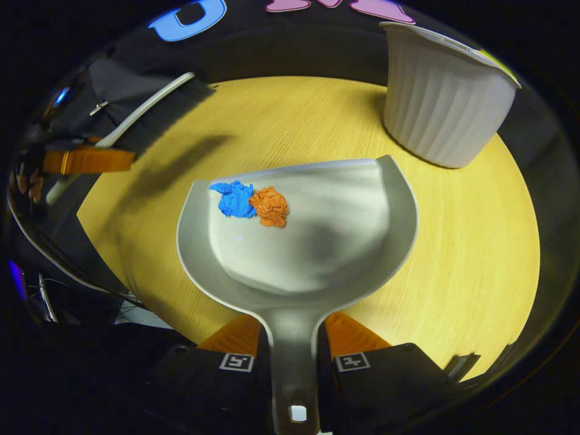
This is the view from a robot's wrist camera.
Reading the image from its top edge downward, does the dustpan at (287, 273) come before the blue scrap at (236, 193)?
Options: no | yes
no
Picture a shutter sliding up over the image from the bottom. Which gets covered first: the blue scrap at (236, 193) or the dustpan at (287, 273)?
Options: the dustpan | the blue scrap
the dustpan
